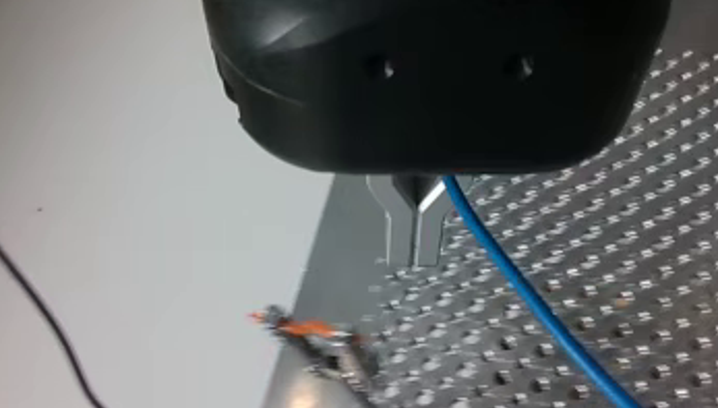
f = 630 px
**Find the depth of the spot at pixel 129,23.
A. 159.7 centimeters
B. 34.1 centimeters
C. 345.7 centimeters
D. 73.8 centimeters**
A. 159.7 centimeters

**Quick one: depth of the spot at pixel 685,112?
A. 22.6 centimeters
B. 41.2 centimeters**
B. 41.2 centimeters

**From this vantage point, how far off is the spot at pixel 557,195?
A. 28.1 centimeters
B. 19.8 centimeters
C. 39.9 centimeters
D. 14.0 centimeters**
C. 39.9 centimeters

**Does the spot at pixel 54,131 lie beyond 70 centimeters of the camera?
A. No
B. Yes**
B. Yes

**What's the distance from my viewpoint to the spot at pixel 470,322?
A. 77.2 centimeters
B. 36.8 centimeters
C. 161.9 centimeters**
B. 36.8 centimeters

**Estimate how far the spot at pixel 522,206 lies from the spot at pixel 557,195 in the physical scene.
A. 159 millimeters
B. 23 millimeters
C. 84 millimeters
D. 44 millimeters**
B. 23 millimeters

